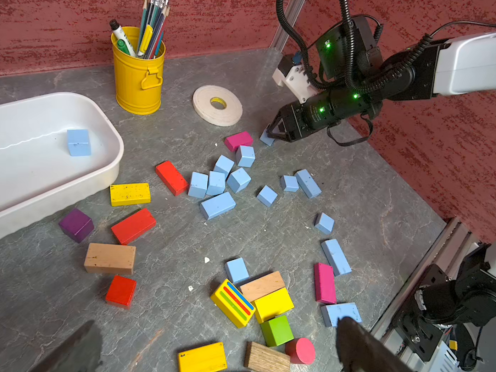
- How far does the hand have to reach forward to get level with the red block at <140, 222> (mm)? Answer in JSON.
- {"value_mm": 247}
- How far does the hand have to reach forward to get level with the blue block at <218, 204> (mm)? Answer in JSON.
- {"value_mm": 307}
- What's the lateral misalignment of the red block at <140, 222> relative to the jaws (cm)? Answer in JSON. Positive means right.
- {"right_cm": -12.0}
